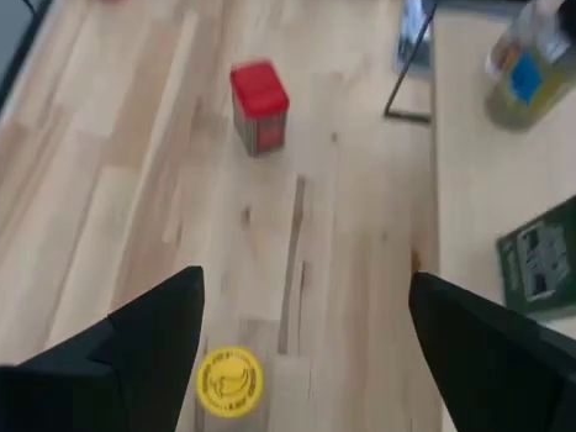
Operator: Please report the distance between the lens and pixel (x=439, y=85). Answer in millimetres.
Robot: 340 mm
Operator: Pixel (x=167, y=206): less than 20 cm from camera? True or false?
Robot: false
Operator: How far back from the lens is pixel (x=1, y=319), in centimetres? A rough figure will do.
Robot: 38 cm
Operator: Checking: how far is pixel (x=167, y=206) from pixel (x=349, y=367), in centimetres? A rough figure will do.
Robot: 25 cm
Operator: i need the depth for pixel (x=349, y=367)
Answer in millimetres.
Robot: 389 mm
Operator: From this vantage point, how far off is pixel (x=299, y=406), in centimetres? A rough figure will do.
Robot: 37 cm
